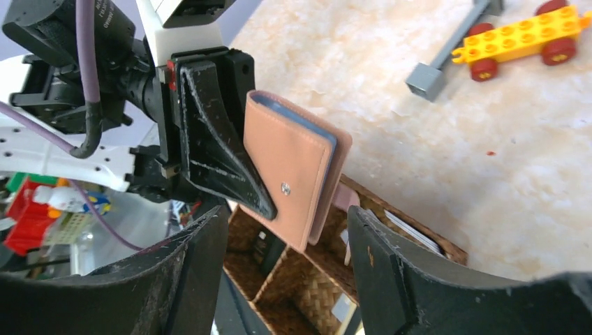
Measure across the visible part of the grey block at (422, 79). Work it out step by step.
Actual size ≈ 4.3 cm
Endpoints: (411, 72), (441, 90)
Size in the image = √((441 − 411)² + (90 − 72)²) = 35 px
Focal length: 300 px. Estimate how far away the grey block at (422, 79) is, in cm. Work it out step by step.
Distance = focal length × actual size / size in the image = 300 × 4.3 / 35 = 36.9 cm
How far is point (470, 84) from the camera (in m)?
0.357
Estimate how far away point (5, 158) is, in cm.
39.3
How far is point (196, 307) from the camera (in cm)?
9.1
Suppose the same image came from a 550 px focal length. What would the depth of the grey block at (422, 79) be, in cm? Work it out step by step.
Distance = focal length × actual size / size in the image = 550 × 4.3 / 35 = 67.6 cm
